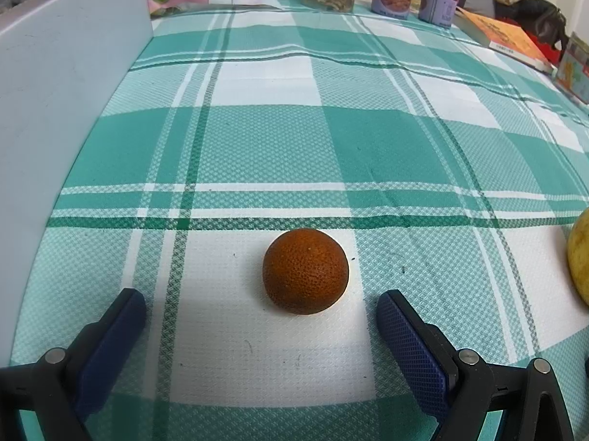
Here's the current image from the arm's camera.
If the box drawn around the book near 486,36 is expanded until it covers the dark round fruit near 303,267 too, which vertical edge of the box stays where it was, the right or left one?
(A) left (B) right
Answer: B
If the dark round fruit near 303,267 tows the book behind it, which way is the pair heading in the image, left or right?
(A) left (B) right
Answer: A
